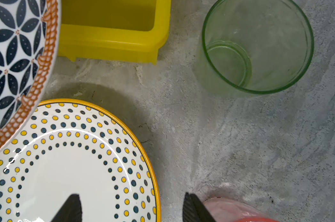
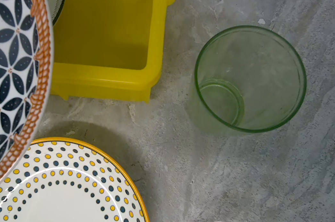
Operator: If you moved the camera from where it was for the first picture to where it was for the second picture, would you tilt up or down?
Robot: up
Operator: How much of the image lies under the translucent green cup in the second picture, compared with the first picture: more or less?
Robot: less
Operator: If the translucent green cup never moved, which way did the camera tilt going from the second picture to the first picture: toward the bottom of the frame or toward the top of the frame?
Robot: toward the bottom of the frame
